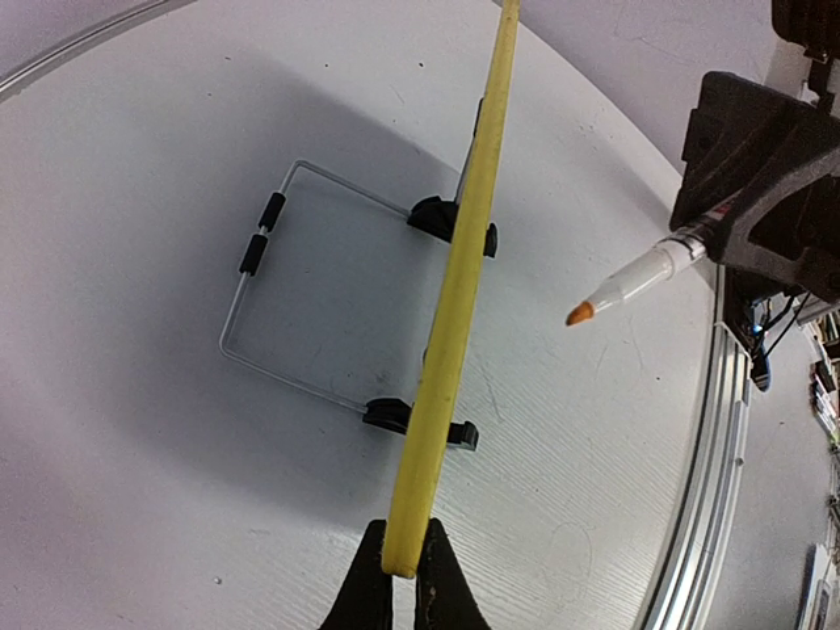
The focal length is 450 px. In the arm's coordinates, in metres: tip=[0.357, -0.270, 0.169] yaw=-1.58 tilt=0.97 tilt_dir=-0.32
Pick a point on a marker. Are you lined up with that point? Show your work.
Marker: pixel (680, 248)
Where the gripper would land if lowered vertically: (292, 516)
Offset right in the image: about 0.055 m
Offset up in the image: about 0.064 m
Image right, in the arm's axes = (cos(yaw), sin(yaw)) = (cos(-1.58), sin(-1.58)) = (-0.009, -1.000)
Image up, in the arm's axes = (-sin(yaw), cos(yaw)) = (1.000, -0.009)
Move = offset right * image right + offset up * image up = 0.055 * (-0.009, -1.000) + 0.064 * (1.000, -0.009) = (0.064, -0.056) m
Target = tip + move = (0.357, -0.270) + (0.064, -0.056) = (0.421, -0.326) m
Distance to move = sqrt(0.064^2 + (-0.056)^2) = 0.085 m
Lined up (within 0.02 m)? 0.085 >= 0.02, so no
